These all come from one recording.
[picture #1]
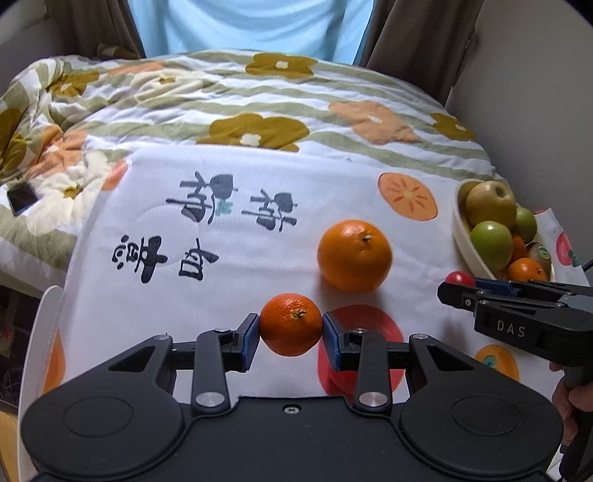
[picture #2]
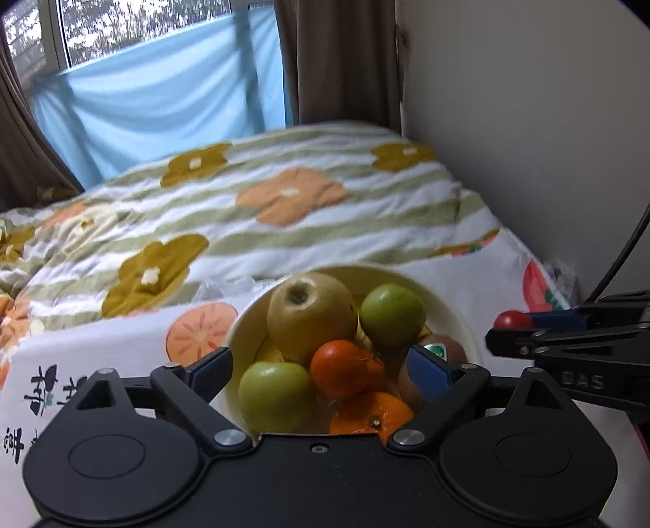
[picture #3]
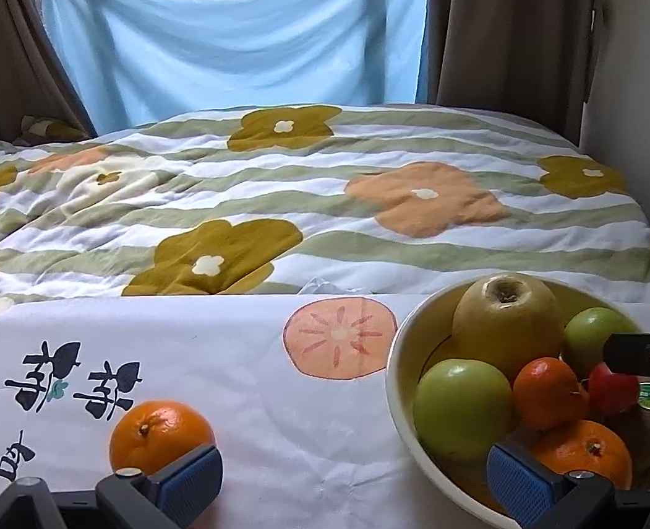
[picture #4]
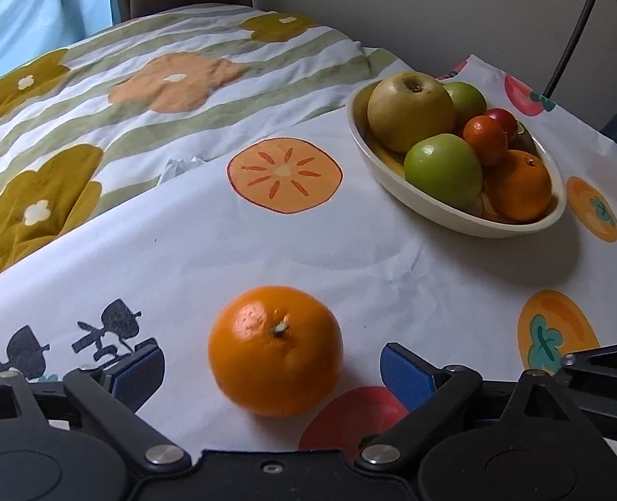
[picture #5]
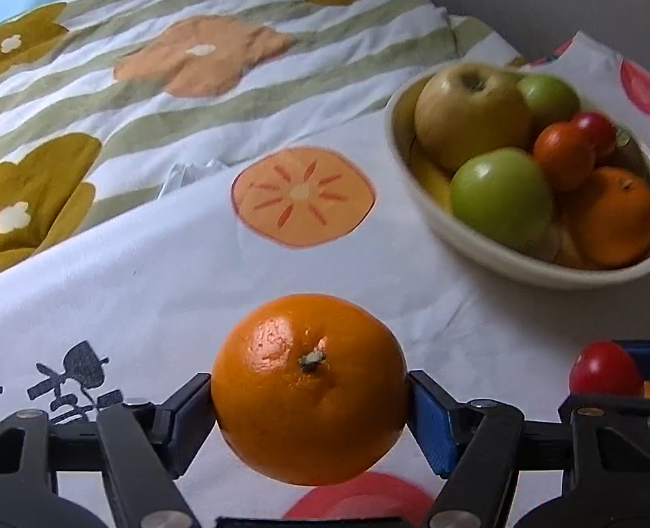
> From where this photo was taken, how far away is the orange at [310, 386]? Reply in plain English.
The camera is separated from the orange at [310, 386] by 12.2 cm.
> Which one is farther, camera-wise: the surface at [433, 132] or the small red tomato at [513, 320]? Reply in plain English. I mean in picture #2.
Of the surface at [433, 132] and the small red tomato at [513, 320], the one farther from the camera is the surface at [433, 132].
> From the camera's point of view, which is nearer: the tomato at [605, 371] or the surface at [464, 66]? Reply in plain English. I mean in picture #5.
Of the tomato at [605, 371] and the surface at [464, 66], the one in front from the camera's view is the tomato at [605, 371].
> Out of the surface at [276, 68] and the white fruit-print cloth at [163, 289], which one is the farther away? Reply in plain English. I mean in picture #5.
Depth comparison of the surface at [276, 68] and the white fruit-print cloth at [163, 289]: the farther is the surface at [276, 68].
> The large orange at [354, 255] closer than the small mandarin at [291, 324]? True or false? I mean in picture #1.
False
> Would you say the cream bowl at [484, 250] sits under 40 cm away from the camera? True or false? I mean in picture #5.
True
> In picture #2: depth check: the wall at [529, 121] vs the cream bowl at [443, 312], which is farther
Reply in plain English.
Depth comparison of the wall at [529, 121] and the cream bowl at [443, 312]: the farther is the wall.
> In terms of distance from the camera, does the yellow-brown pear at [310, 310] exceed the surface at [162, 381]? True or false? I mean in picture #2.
True
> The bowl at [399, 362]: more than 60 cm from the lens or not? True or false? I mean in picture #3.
False
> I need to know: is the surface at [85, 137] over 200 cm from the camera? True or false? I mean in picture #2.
False
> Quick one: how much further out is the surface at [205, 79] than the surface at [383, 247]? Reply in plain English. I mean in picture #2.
The depth offset of the surface at [205, 79] relative to the surface at [383, 247] is 51.5 cm.
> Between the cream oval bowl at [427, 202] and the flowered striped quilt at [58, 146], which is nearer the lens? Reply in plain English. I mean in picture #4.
Looking at the flowered striped quilt at [58, 146] and the cream oval bowl at [427, 202], what sits nearer the lens is the cream oval bowl.
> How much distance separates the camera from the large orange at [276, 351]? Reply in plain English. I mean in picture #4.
Looking through the camera, the large orange at [276, 351] is about 14.1 cm away.
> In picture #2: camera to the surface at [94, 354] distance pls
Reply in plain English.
Looking through the camera, the surface at [94, 354] is about 26.7 cm away.
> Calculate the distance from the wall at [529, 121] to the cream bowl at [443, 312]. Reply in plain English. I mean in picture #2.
The real-world distance between the wall at [529, 121] and the cream bowl at [443, 312] is approximately 73.5 cm.
